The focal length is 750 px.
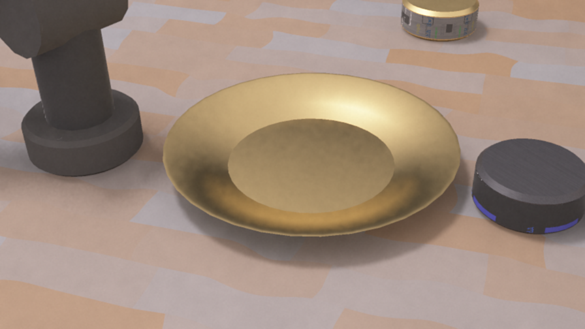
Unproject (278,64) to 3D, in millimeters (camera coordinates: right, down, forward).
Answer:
(-15, -105, 784)

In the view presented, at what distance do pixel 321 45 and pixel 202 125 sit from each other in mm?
222

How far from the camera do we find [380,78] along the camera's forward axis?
0.755 metres

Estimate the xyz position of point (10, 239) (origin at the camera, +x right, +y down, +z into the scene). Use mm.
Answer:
(-210, 56, 556)

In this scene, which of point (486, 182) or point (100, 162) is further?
point (100, 162)

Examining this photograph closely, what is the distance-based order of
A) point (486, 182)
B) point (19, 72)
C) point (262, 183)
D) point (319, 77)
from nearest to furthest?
point (486, 182), point (262, 183), point (319, 77), point (19, 72)

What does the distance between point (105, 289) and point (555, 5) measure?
0.652 metres

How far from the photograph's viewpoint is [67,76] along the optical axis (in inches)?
23.14

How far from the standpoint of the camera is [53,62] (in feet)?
1.904

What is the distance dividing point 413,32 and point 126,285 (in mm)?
461

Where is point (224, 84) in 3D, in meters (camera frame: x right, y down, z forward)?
(-0.068, -0.080, 0.749)

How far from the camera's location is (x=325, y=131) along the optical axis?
66.6cm

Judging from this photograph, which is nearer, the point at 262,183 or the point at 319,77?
the point at 262,183

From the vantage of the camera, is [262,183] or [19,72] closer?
[262,183]

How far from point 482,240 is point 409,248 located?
0.182 feet

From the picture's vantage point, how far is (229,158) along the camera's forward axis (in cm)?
63.3

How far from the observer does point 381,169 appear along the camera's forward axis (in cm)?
61.6

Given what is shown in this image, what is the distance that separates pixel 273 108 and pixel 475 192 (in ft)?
0.691

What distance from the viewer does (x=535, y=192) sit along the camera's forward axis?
0.535 m

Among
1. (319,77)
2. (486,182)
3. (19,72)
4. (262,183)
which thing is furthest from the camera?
(19,72)

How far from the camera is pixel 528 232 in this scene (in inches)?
21.49

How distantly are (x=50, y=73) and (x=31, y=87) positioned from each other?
18.0 centimetres

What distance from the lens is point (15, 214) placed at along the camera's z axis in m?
0.581
